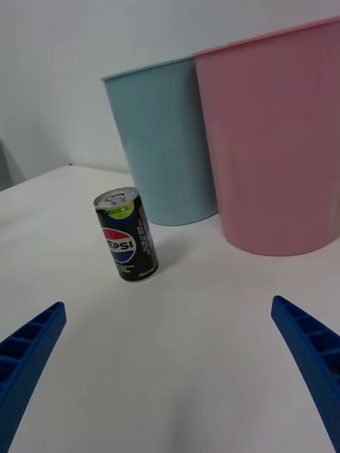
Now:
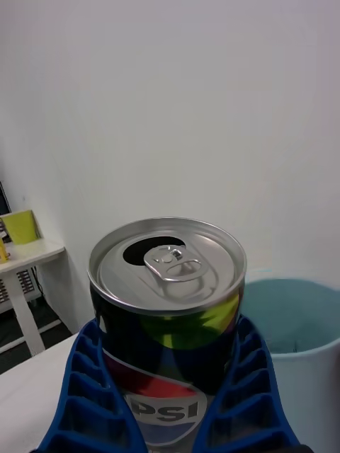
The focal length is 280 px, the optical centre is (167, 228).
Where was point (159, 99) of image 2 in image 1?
out of view
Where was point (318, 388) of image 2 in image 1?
[177, 97]
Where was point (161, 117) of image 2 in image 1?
out of view
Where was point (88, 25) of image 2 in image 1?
out of view
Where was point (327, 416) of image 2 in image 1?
[186, 126]
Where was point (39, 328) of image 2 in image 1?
out of view
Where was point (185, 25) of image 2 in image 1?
out of view
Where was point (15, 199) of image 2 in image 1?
out of view
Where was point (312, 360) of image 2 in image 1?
[169, 68]
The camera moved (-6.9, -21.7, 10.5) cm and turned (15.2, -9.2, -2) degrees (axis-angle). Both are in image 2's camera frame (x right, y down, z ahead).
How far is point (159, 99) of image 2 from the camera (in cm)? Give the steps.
Same point in image 1: out of view, so can't triangulate
Estimated depth ≈ 51.9 cm
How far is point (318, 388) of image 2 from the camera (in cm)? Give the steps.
Same point in image 1: (177, 97)
Lens distortion: small
Corrected for the turn = (177, 97) rotated by (-15.2, 9.2, 2) degrees = (223, 179)
Disparity in y = 179 - 388 = -209 px
Pixels from centre = 179 - 228 = -49 px
Depth = (focal length · move down - pixels from centre · move ahead) / disparity = (280 · (-21.7) - (-49) · 10.5) / (-209) = (-6076 - (-514.5)) / (-209) = -5561.5 / (-209) = 26.6 cm
